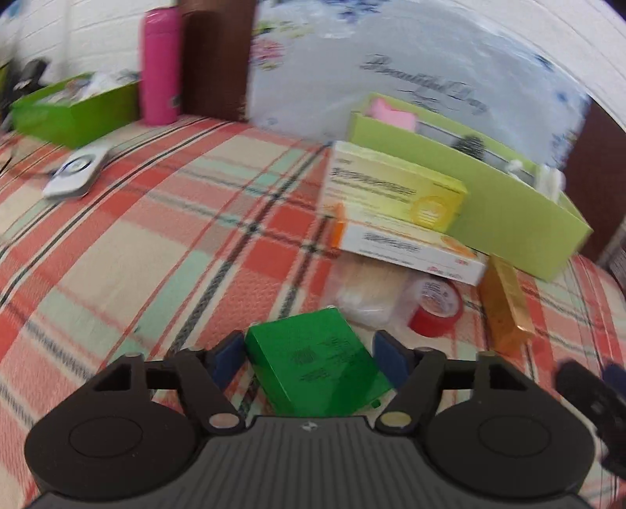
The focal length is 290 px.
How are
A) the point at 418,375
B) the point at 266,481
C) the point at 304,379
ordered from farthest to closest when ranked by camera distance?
the point at 304,379
the point at 418,375
the point at 266,481

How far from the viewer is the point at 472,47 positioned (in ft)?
0.82

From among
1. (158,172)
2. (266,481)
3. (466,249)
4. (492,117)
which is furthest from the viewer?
(492,117)

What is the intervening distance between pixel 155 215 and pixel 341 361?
0.19 metres

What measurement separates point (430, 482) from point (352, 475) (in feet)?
0.05

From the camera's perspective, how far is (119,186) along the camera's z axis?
24.3 cm

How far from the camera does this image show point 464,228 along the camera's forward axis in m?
0.26

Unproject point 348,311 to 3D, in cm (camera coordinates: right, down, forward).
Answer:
(2.5, 2.9, 18.1)

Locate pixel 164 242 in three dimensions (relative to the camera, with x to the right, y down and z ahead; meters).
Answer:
(-0.112, -0.017, 0.205)

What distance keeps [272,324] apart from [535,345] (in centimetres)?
23.4

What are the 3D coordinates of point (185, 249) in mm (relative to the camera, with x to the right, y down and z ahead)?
(-92, -11, 205)

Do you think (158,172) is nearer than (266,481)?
No

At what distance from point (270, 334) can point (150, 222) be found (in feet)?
0.51

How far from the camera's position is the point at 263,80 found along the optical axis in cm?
35.7

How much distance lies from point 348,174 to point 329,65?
0.716ft

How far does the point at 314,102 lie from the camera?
0.37 meters

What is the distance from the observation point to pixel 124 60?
1.257 feet

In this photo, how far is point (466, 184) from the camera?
0.23 m

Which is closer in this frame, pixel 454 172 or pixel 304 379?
pixel 304 379

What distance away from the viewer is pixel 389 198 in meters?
0.23

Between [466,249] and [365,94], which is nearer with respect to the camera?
[466,249]

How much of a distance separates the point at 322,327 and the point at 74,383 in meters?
0.15

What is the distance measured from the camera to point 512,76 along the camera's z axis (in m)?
0.25
